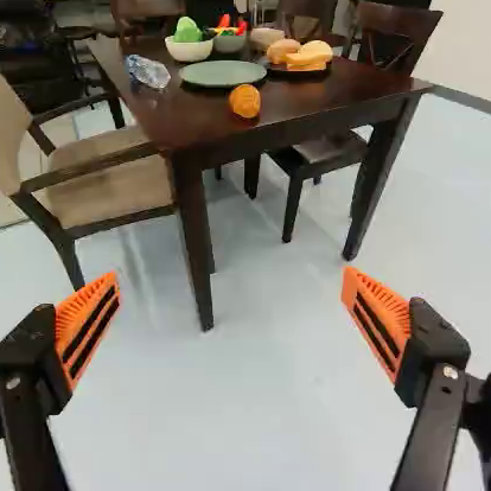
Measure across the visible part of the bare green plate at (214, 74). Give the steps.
Real size ~ 24.8 cm
Opposite edges: (179, 74), (266, 74)
Apparent size = 266 - 179 = 87 px
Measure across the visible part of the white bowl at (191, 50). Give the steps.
Real size ~ 14.4 cm
Opposite edges: (168, 48), (212, 52)
Apparent size = sqrt((212 - 168)**2 + (52 - 48)**2) = 44 px
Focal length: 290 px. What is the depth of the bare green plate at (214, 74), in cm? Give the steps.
Distance from the camera = focal length * real size / apparent size = 290 * 24.8 / 87 = 82.7 cm
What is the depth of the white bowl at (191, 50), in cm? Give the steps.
Distance from the camera = focal length * real size / apparent size = 290 * 14.4 / 44 = 94.9 cm
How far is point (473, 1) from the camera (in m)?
2.381
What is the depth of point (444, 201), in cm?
149.4
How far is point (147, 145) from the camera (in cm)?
76.4
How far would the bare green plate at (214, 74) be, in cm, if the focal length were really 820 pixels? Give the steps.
Distance from the camera = focal length * real size / apparent size = 820 * 24.8 / 87 = 233.7 cm
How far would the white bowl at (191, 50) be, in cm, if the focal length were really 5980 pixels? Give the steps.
Distance from the camera = focal length * real size / apparent size = 5980 * 14.4 / 44 = 1957.1 cm
